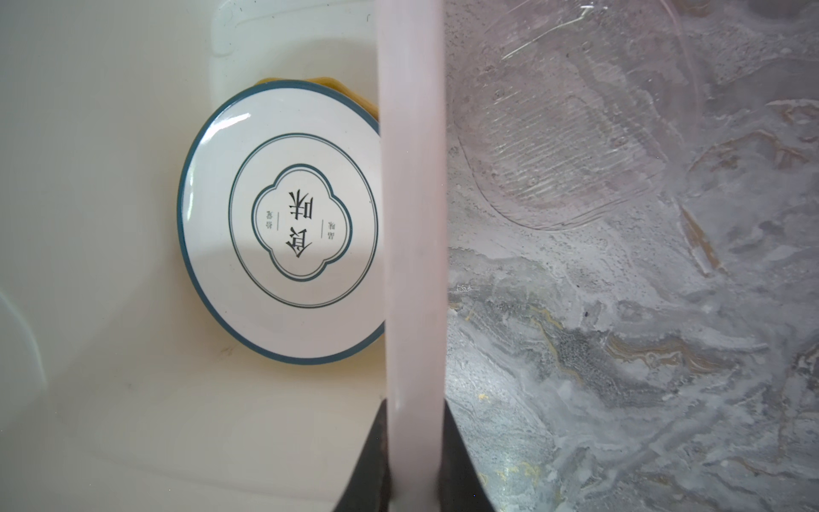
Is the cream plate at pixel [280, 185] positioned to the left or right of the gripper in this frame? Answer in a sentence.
In this image, the cream plate at pixel [280, 185] sits on the gripper's left.

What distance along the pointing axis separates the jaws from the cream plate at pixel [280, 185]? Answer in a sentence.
Along where the gripper points, the separation between its tips and the cream plate at pixel [280, 185] is 15.0 centimeters.

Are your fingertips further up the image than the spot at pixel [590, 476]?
Yes.

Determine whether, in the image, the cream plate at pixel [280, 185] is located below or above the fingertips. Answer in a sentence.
In the image, the cream plate at pixel [280, 185] is above the fingertips.

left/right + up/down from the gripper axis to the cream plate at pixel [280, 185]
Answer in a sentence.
In the tool frame, pointing the fingers straight at the cream plate at pixel [280, 185] calls for a shift of 9.5 centimeters left and 3.1 centimeters up.

